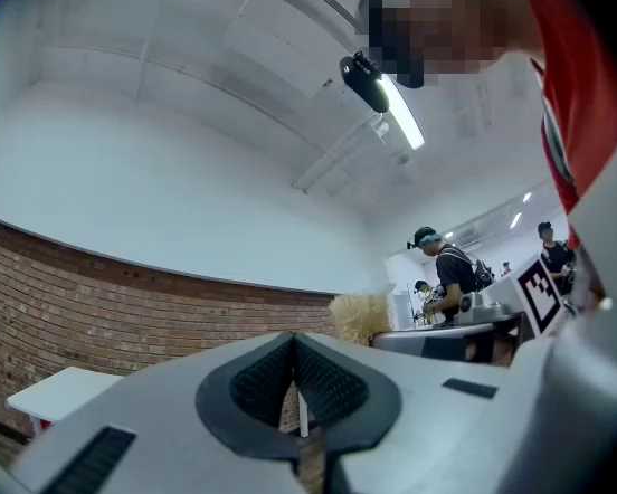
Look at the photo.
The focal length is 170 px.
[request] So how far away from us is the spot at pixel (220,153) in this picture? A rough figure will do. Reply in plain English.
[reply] It's roughly 1.6 metres from the lens.
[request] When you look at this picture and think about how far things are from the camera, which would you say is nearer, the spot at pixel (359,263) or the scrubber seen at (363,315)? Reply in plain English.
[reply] It looks like the scrubber seen at (363,315) is nearer.
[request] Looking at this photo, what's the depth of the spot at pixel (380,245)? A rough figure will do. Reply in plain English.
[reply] Close to 3.2 metres.
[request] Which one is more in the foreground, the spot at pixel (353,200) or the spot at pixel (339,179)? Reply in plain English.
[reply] That would be the spot at pixel (339,179).
